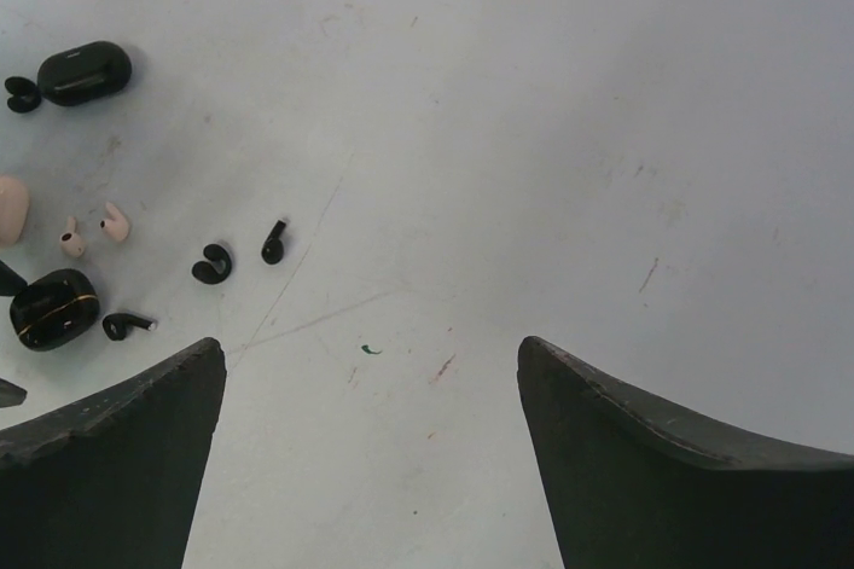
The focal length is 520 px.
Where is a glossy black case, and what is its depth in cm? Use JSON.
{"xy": [82, 74], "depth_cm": 36.3}
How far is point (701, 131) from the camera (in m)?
0.342
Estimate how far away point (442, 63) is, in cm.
36.8
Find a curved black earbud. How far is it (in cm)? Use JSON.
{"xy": [271, 251], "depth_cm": 33.5}
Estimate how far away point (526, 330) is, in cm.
32.0
